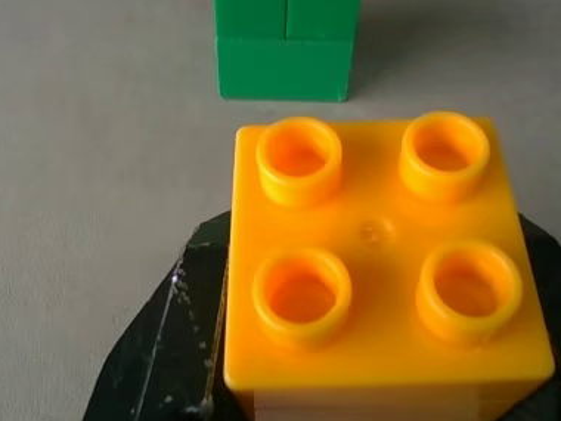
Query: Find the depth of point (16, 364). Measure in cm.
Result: 11.1 centimetres
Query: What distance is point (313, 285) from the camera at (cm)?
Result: 6.5 centimetres
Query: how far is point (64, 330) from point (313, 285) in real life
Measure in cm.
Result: 6.8 centimetres
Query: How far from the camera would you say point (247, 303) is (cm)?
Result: 6.5 centimetres
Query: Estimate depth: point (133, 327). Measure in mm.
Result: 71 millimetres
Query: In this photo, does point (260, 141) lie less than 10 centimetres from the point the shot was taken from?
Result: yes
